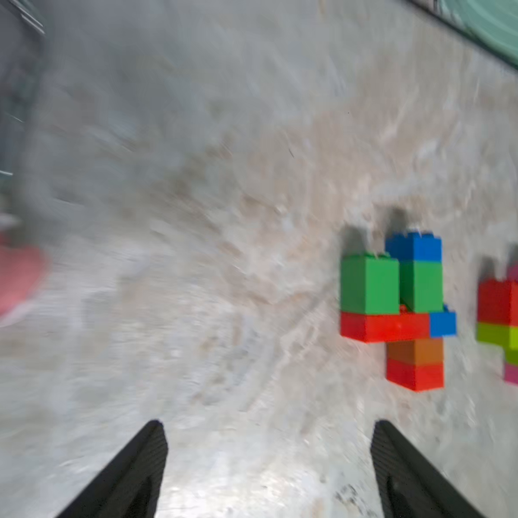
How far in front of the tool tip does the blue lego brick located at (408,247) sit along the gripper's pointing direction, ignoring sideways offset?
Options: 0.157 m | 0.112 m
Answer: 0.157 m
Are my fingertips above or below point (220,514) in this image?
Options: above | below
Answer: above
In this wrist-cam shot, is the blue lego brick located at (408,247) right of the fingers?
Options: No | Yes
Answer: Yes
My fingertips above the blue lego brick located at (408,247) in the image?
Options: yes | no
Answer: no
